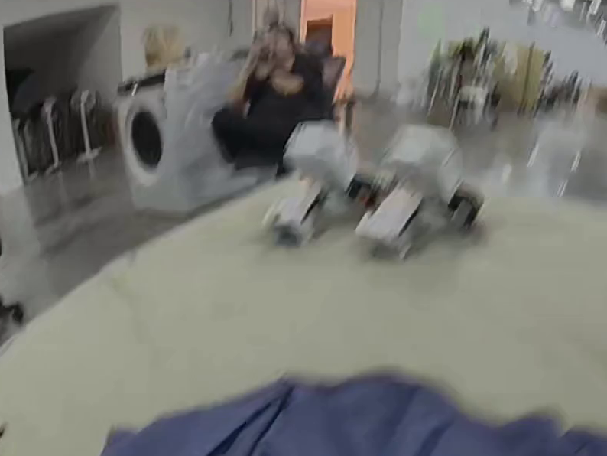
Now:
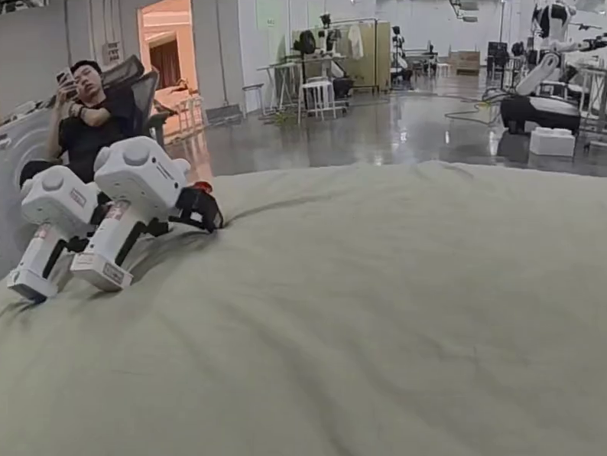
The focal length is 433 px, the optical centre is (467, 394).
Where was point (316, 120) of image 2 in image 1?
[465, 128]
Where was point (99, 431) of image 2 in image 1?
[459, 386]
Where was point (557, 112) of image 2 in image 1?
out of view
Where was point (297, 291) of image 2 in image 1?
[595, 314]
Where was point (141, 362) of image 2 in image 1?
[476, 336]
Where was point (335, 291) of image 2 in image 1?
out of view
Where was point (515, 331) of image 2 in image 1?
out of view
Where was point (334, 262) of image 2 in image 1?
out of view
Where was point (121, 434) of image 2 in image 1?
[488, 394]
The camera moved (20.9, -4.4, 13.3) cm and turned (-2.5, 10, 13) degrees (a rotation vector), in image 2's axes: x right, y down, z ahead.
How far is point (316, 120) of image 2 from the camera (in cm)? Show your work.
Same point in image 1: (465, 128)
Lens distortion: too large to triangulate
Depth ~ 407.1 cm
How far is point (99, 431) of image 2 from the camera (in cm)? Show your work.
Same point in image 1: (459, 386)
Lens distortion: too large to triangulate
Depth ~ 25.8 cm
